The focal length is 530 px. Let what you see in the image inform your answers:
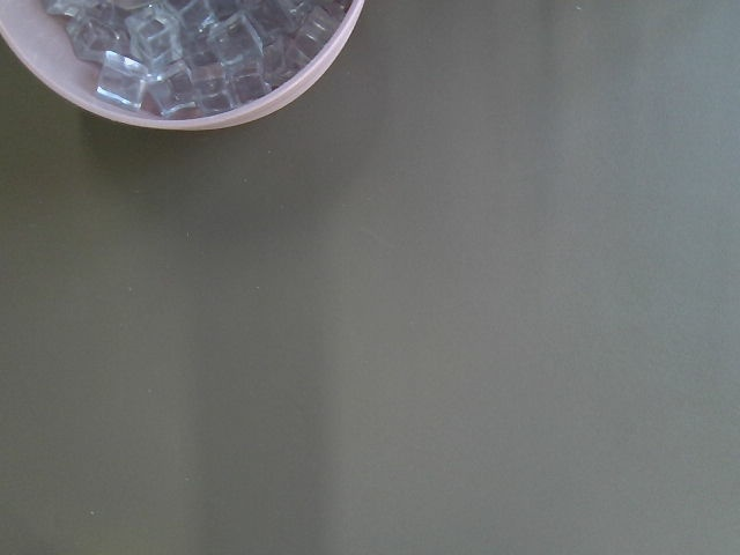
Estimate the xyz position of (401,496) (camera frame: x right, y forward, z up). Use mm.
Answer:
(20, 350, -144)

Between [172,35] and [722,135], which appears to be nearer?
[172,35]

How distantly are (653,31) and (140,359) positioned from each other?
0.386 meters

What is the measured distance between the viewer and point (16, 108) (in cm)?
35.4

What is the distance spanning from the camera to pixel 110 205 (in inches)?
13.88

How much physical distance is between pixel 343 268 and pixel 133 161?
6.11 inches

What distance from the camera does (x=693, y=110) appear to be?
325 mm

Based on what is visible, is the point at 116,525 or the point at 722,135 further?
the point at 116,525

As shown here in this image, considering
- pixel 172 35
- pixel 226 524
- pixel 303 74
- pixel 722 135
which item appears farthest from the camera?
pixel 226 524

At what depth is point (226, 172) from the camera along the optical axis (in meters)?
0.346

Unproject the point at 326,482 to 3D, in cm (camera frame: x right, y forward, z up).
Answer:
(-3.0, 35.3, -13.6)

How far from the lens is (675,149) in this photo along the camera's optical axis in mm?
327

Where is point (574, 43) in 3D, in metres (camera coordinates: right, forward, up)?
(0.124, 0.328, 0.143)

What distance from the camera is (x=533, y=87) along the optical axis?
1.085 ft

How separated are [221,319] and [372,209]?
123 millimetres

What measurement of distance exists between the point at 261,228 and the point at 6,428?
226 mm

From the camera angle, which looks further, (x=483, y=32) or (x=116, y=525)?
(x=116, y=525)

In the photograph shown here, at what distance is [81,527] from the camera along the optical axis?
36.5cm

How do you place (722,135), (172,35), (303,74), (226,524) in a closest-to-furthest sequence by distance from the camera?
(303,74), (172,35), (722,135), (226,524)

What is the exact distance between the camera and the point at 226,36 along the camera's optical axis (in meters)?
0.292

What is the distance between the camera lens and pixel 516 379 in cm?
34.1

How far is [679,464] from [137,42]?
0.409 m

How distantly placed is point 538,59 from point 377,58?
99 millimetres
